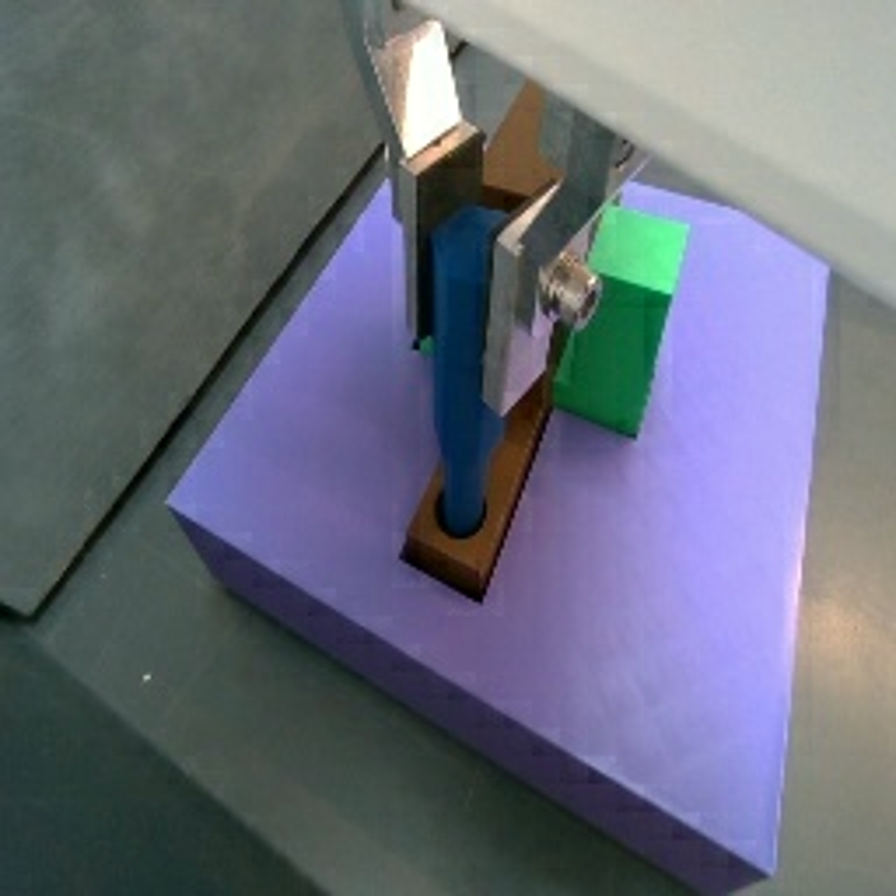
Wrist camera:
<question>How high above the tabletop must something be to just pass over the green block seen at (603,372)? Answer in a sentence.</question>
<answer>Its top is 11 centimeters up.</answer>
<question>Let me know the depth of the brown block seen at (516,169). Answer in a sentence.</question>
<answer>The camera is 17 centimeters from the brown block seen at (516,169).</answer>
